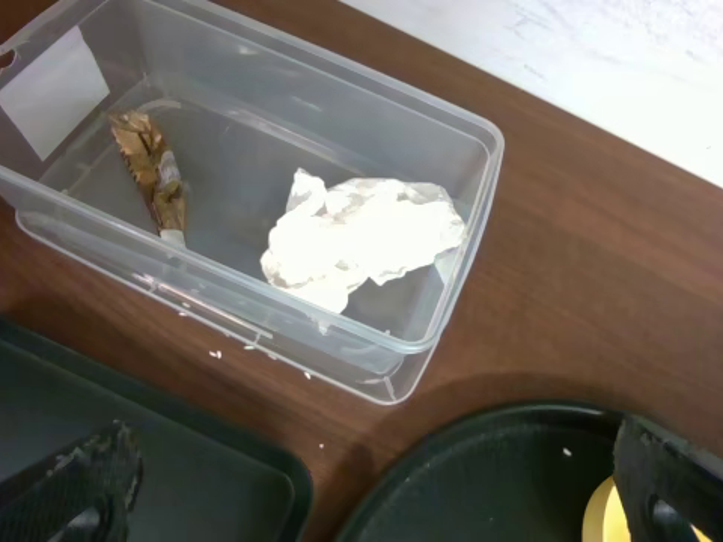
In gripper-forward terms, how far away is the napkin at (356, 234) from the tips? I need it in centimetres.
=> 25.7 centimetres
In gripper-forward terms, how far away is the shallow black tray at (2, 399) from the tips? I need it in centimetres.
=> 16.9 centimetres
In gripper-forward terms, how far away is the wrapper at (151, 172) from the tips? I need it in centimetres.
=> 30.4 centimetres
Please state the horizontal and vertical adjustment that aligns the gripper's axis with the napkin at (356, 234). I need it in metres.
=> 0.018 metres left and 0.058 metres down
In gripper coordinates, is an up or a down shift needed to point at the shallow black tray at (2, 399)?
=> down
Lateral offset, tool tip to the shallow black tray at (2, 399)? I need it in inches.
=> 9.5 inches left
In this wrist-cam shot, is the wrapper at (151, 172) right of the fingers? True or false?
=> false
